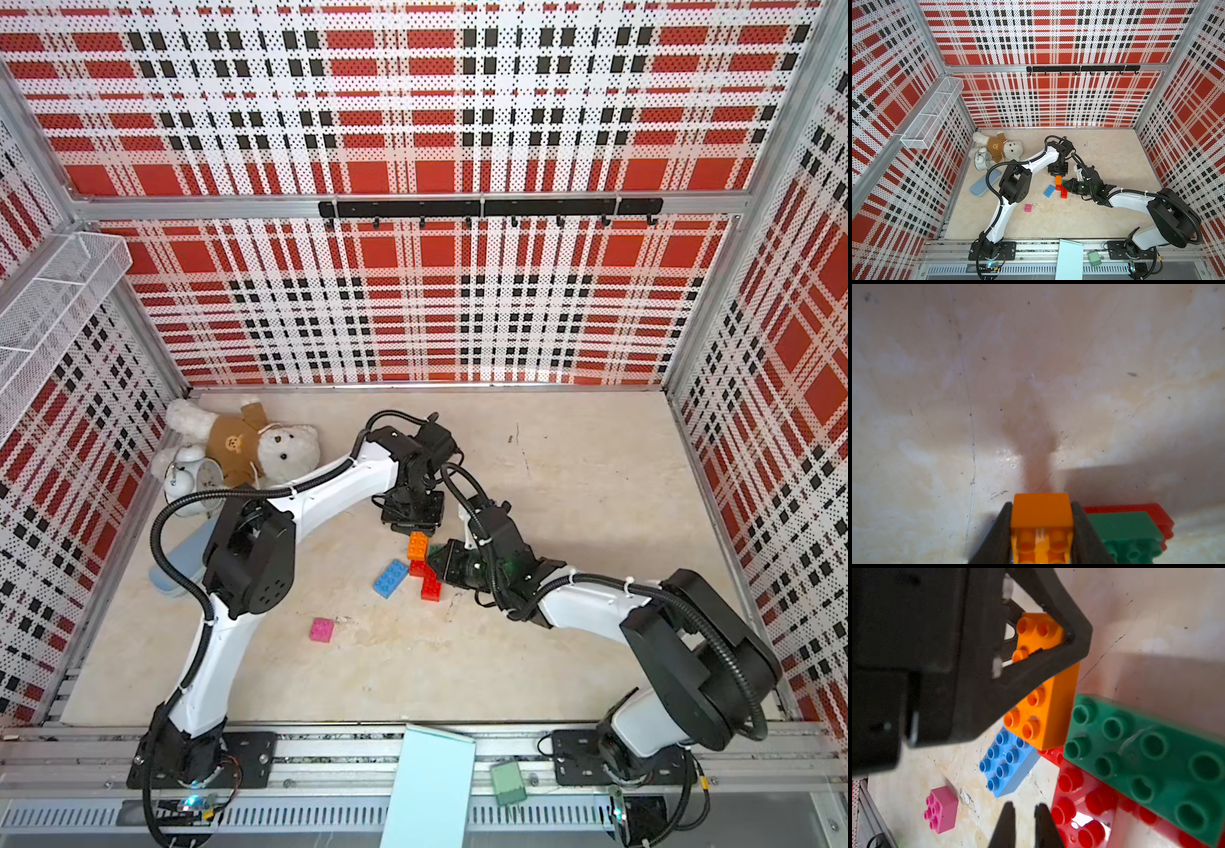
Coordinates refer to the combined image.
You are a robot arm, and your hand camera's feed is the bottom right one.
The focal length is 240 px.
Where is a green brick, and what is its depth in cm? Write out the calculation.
Location: (1155, 768)
Edge pixels: (1137, 802), (1163, 720)
Apparent size = √((1163 − 1137)² + (802 − 720)²) = 86 px
Physical size ≈ 3.0 cm
Depth = focal length × physical size ÷ apparent size = 240 × 3.0 ÷ 86 = 8.4 cm
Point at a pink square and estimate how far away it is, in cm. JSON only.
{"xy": [943, 814], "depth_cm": 25.5}
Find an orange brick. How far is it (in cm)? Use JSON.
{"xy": [1048, 709], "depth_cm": 12.2}
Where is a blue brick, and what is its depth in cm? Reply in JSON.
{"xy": [1008, 764], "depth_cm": 18.0}
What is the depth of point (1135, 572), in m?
0.138
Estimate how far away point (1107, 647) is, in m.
0.148
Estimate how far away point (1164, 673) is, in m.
0.125
